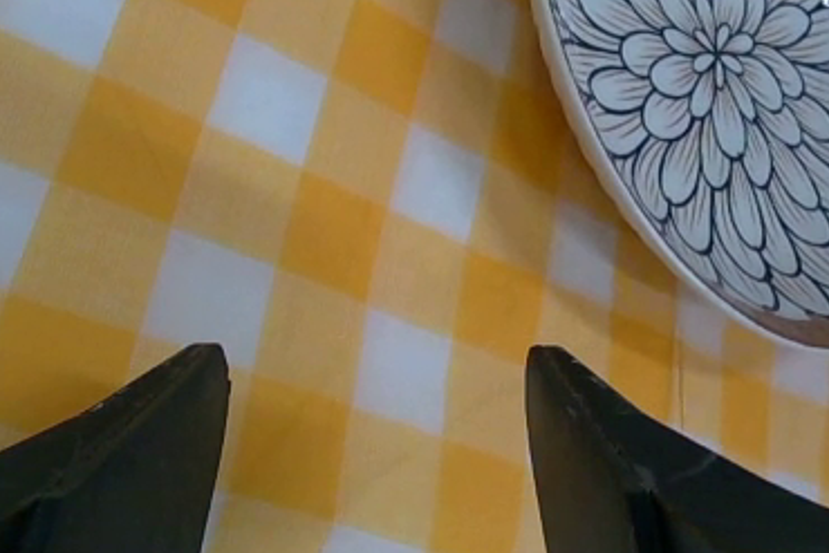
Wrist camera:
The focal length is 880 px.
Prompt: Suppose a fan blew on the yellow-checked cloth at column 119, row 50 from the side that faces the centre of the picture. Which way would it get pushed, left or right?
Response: left

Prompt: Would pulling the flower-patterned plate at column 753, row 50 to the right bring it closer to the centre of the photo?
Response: no

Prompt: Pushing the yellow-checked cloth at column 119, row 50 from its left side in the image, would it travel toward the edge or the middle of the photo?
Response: the middle

